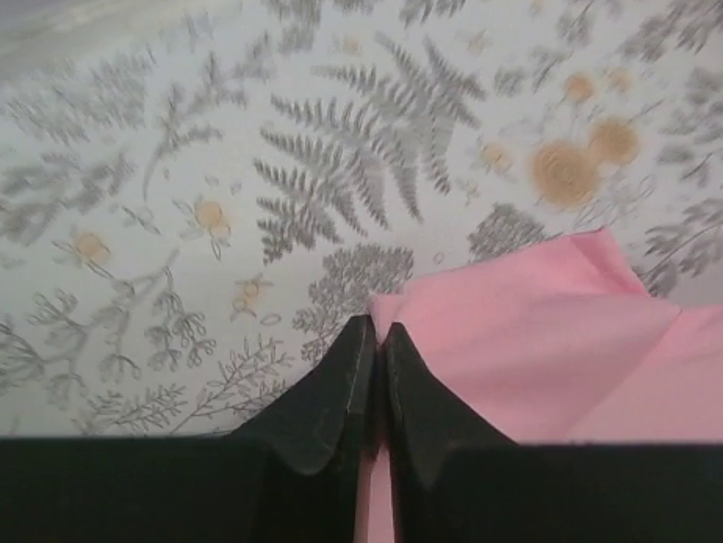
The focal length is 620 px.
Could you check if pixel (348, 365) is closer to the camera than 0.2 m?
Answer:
yes
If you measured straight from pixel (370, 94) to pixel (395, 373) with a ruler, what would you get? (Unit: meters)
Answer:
0.254 m
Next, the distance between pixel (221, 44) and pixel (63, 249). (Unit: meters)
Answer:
0.134 m
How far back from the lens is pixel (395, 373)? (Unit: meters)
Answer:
0.106 m
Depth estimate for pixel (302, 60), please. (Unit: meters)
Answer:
0.332 m
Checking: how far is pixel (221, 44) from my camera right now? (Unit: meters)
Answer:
0.328 m
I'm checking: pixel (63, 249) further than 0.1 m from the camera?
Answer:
yes
